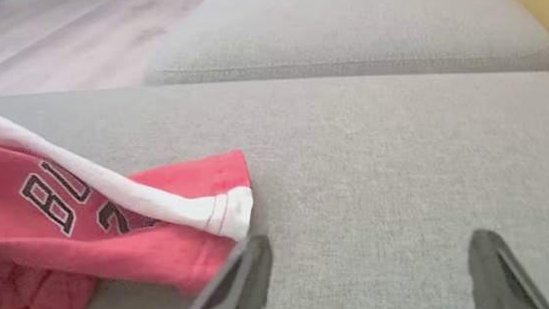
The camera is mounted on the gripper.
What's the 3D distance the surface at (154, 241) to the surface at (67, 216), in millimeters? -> 39 mm.
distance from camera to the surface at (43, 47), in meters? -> 2.124 m.
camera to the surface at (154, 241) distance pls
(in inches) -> 8.1 in.
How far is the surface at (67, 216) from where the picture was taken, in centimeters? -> 21.7 cm.
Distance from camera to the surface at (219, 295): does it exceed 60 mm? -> Yes.
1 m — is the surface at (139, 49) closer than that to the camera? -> No.
